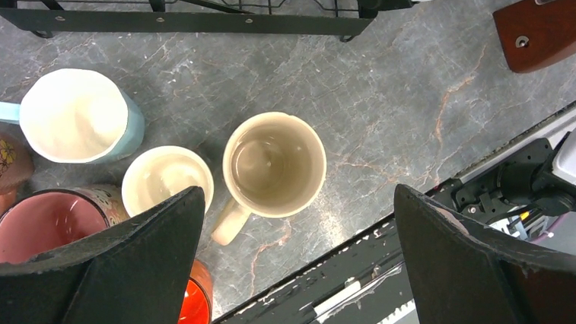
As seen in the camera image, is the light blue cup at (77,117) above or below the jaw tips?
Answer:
In the camera image, the light blue cup at (77,117) is above the jaw tips.
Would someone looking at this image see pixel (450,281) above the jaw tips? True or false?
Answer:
False.
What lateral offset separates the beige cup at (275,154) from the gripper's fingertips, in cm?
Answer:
Looks like 3.0 centimetres to the left.
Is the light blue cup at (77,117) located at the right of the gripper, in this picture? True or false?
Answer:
False
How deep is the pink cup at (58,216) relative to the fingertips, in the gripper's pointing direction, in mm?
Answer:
About 90 millimetres, forward only.
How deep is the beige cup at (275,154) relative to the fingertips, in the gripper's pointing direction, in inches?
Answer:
Estimated 7.3 inches.
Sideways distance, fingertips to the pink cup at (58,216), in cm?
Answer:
25.8 centimetres to the left, more or less.
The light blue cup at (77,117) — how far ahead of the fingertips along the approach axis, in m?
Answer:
Something like 0.174 metres.
